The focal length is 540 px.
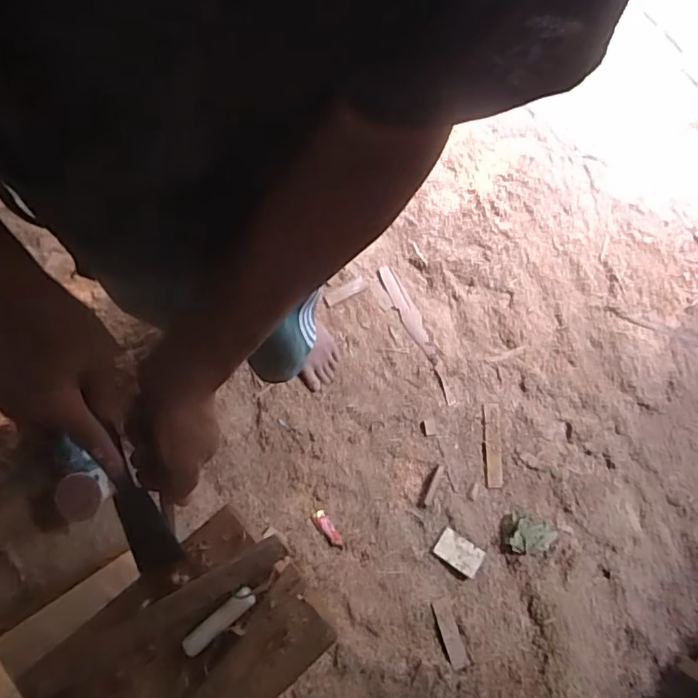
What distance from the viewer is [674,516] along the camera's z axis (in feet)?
3.650

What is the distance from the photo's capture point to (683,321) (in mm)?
1231

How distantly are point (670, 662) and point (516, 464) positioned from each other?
44.8 centimetres

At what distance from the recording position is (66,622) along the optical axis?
66.3 centimetres

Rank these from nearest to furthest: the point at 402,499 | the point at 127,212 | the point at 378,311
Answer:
the point at 127,212, the point at 402,499, the point at 378,311

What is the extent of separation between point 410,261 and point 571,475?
2.002ft

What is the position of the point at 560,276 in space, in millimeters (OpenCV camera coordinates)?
(509, -176, 1289)

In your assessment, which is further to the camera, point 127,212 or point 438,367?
point 438,367

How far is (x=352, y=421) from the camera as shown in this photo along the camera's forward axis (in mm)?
1200

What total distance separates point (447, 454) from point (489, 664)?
0.398 m

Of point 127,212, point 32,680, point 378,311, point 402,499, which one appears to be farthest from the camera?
point 378,311

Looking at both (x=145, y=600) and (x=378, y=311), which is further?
(x=378, y=311)

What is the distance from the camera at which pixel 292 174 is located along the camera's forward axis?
0.331m

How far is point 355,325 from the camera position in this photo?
1.270 meters

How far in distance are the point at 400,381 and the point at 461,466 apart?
230 mm

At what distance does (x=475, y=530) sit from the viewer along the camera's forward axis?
3.622 ft

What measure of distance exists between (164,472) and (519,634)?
0.865 metres

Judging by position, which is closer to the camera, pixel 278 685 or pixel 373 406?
pixel 278 685

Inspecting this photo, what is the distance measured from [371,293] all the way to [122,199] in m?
0.978

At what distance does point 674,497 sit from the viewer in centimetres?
112.6

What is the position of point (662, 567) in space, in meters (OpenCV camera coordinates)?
(0.637, 0.445, 1.089)

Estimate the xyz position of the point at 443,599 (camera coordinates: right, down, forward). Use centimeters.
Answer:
(18.3, 48.8, 104.3)

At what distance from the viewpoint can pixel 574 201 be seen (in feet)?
4.353
